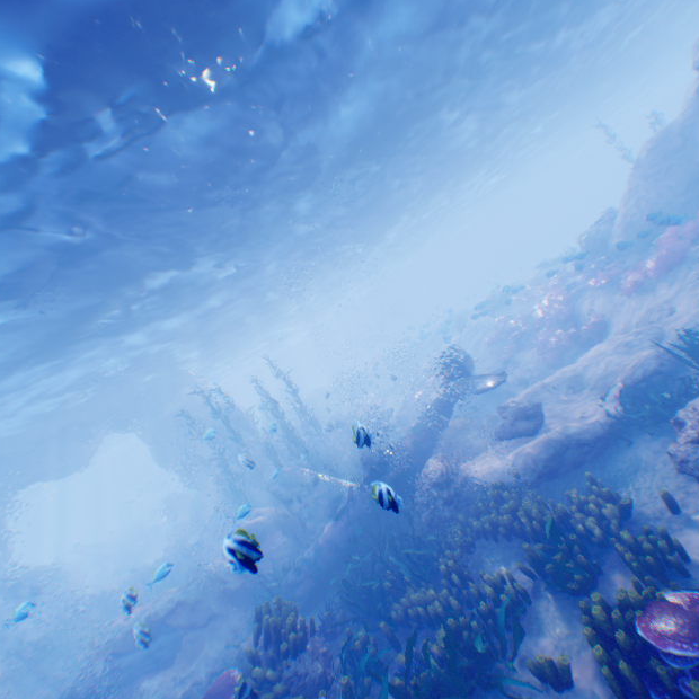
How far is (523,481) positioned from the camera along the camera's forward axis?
922cm

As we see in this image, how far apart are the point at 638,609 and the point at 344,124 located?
15203 mm

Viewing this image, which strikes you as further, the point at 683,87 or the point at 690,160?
the point at 683,87

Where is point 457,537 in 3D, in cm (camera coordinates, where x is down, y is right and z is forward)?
(437, 250, 840)

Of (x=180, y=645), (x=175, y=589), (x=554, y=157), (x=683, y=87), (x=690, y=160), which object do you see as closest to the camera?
(x=180, y=645)

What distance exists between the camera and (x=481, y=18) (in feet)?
41.0

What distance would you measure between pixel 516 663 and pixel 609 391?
26.1 ft

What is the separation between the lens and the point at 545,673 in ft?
16.3

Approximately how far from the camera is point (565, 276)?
77.0 ft

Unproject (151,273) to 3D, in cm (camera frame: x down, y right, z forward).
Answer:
(-318, -827, 1509)

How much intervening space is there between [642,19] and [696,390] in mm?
26486

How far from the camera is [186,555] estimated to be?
2161 cm

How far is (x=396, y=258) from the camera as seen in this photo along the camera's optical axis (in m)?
49.9

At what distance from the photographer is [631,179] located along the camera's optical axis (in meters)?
17.6

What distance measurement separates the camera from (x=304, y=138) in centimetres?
1279

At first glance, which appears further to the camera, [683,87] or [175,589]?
[683,87]

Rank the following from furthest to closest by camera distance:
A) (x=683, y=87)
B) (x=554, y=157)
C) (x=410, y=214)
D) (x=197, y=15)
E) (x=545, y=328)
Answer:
1. (x=683, y=87)
2. (x=554, y=157)
3. (x=410, y=214)
4. (x=545, y=328)
5. (x=197, y=15)

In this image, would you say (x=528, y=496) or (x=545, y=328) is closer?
(x=528, y=496)

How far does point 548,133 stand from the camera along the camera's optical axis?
34.8m

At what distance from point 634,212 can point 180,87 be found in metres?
19.8

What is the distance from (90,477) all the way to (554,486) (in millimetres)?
93293

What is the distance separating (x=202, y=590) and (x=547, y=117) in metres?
38.2

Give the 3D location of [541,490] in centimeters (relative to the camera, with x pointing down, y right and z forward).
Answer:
(351, 477, 895)
